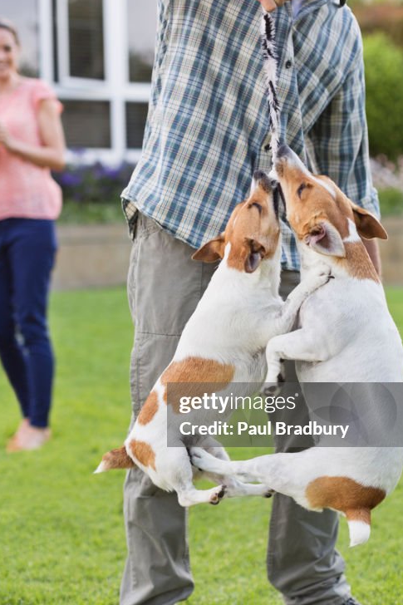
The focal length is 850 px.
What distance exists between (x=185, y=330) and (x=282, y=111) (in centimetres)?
66

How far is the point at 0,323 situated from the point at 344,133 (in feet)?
8.05

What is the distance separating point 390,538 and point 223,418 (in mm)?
1619

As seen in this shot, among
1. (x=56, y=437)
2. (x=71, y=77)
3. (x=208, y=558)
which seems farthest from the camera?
(x=71, y=77)

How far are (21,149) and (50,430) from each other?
1.46 meters

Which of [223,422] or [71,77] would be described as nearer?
[223,422]

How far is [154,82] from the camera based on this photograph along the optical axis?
2.34m

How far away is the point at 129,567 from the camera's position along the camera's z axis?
96.7 inches

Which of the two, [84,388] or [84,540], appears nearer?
[84,540]

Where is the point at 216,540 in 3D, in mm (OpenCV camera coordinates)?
(58, 917, 3306)

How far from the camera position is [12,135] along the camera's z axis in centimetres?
448

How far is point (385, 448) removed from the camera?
1824 mm

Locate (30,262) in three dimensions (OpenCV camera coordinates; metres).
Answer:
(-0.86, -0.20, 4.29)

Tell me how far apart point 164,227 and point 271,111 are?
1.42 ft

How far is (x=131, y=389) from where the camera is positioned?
7.91ft

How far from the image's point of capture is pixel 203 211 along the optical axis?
87.6 inches

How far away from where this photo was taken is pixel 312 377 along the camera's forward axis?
1.86 meters

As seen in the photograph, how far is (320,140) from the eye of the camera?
250cm

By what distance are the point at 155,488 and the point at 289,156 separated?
991 millimetres

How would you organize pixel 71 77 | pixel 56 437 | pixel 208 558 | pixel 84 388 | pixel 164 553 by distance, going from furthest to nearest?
1. pixel 71 77
2. pixel 84 388
3. pixel 56 437
4. pixel 208 558
5. pixel 164 553

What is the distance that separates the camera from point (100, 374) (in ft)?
18.1

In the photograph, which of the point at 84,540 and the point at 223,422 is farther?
the point at 84,540

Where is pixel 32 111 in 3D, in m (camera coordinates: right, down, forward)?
(-0.91, -1.02, 4.55)
